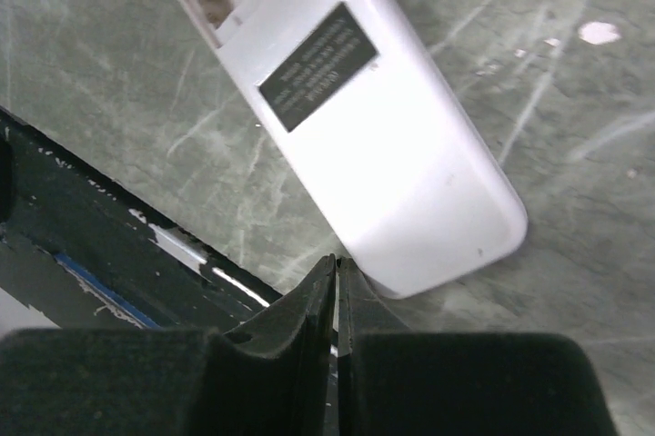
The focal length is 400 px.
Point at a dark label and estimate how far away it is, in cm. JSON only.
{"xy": [336, 50], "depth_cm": 10.8}
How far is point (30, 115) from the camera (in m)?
0.20
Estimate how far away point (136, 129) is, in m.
0.17
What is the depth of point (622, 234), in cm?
11.2
